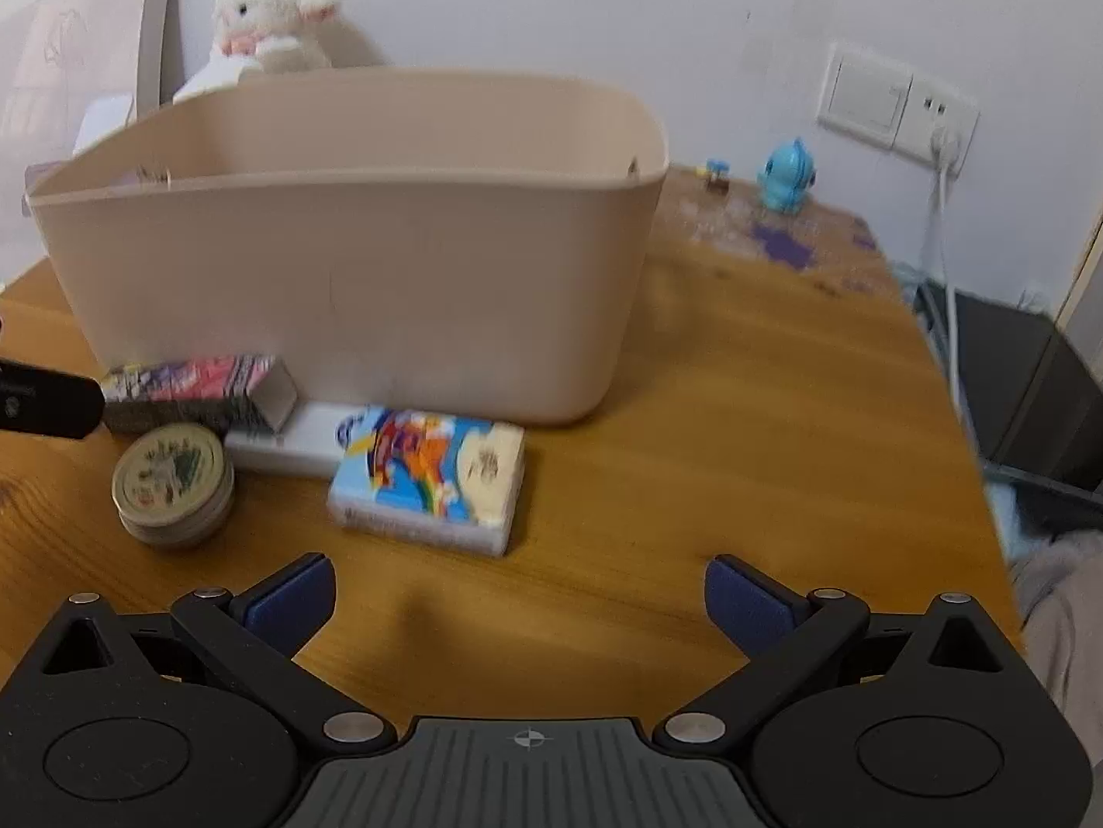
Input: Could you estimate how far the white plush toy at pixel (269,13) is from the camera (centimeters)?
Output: Around 42 centimeters.
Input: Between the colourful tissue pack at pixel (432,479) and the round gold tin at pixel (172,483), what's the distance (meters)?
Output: Looks like 0.10 meters.
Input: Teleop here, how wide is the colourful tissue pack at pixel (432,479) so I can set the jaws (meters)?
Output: 0.07 meters or so.
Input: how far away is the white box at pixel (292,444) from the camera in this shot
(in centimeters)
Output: The camera is 22 centimeters from the white box at pixel (292,444).
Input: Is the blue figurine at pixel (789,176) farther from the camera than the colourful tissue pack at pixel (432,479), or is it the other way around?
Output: The blue figurine is the farther one.
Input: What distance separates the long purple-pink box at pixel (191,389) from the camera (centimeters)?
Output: Roughly 21 centimeters from the viewpoint.
